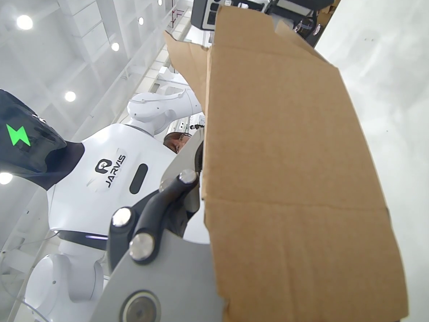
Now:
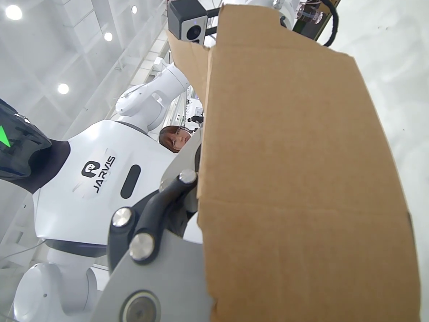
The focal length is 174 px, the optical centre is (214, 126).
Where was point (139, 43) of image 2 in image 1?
[145, 53]
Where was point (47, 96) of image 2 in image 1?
[54, 103]
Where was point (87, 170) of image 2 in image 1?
[100, 167]
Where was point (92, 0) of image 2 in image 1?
[100, 11]
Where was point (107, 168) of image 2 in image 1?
[118, 165]
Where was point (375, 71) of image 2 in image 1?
[361, 79]
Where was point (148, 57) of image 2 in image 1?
[153, 67]
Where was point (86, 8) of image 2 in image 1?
[94, 19]
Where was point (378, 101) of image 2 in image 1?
[364, 106]
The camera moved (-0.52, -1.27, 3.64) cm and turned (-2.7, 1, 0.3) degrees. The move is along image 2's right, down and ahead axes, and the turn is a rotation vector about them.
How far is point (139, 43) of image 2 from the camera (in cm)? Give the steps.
In image 1: (145, 53)
Lens distortion: small
Corrected for the turn = (145, 53) rotated by (2.7, -1, -0.3) degrees = (140, 43)
Parallax in x = 140 − 139 = 1 px, too small to triangulate
Depth ≈ 574.3 cm
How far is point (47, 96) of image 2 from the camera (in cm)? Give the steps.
In image 1: (54, 103)
Lens distortion: too large to triangulate
Depth ≈ 358.8 cm
